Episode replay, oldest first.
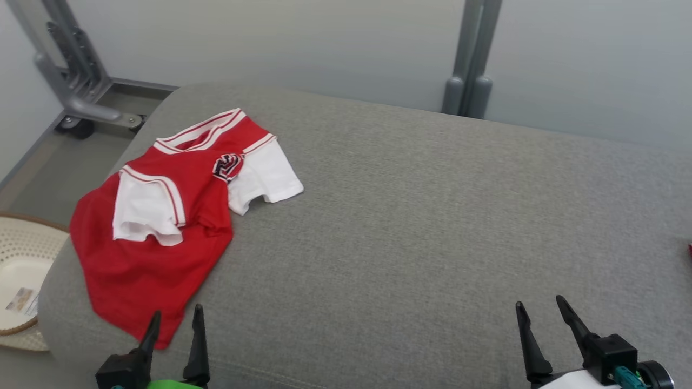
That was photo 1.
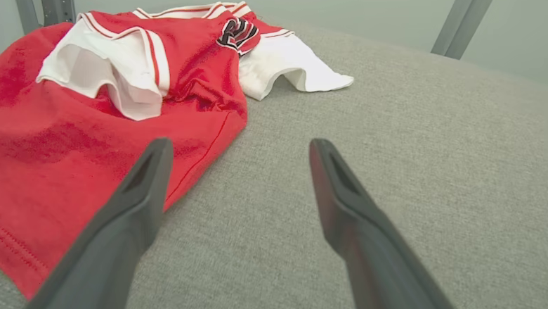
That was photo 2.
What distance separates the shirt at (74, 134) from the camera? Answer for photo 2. The shirt at (74, 134) sits about 0.202 meters away.
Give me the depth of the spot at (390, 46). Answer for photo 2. Looks like 0.490 meters.
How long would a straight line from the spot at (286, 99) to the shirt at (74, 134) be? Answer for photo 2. approx 0.183 meters
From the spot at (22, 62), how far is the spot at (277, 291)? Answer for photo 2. I get 0.270 meters.
